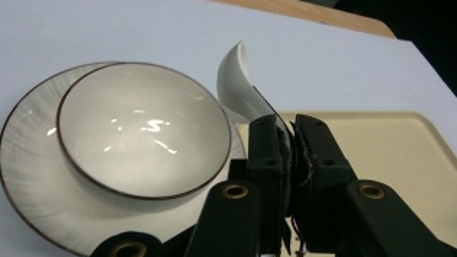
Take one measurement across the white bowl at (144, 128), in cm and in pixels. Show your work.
True span ≈ 11.2 cm
Opposite edges: (60, 110), (227, 151)
Apparent span = √((227 − 60)² + (151 − 110)²) = 172 px
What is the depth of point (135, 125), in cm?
25.9
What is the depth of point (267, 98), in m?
0.40
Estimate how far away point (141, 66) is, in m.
0.24
